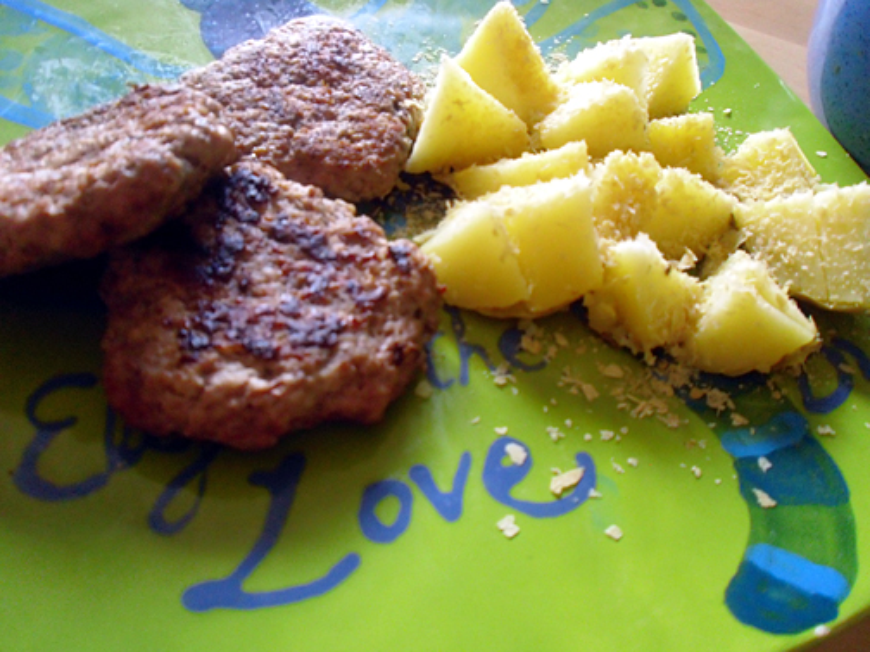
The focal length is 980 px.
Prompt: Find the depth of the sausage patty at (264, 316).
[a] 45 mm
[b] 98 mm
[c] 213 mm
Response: [c]

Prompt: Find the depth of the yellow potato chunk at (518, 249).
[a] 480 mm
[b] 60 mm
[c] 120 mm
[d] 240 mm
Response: [d]

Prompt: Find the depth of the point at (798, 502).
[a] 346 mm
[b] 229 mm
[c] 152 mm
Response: [b]

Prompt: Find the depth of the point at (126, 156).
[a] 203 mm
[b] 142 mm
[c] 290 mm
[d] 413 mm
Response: [a]

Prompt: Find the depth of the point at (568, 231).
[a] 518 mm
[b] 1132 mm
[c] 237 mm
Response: [c]

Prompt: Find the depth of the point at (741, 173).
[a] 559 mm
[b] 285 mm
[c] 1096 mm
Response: [b]

